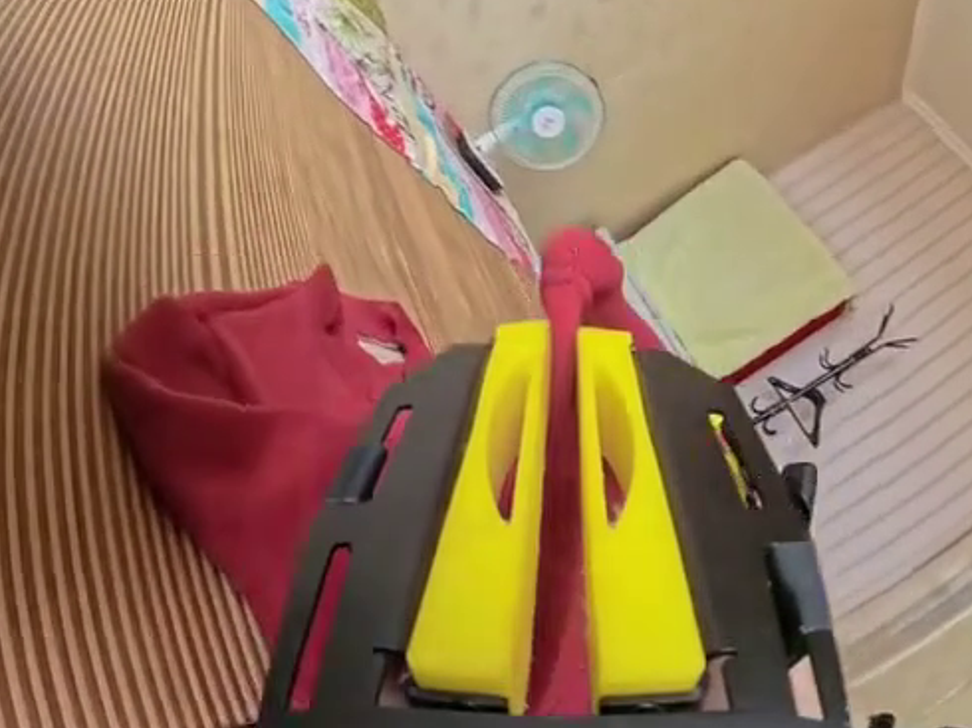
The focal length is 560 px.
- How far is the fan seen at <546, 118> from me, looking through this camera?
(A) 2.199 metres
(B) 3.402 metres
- (A) 2.199 metres
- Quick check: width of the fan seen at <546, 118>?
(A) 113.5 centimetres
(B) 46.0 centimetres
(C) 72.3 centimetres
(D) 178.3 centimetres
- (B) 46.0 centimetres
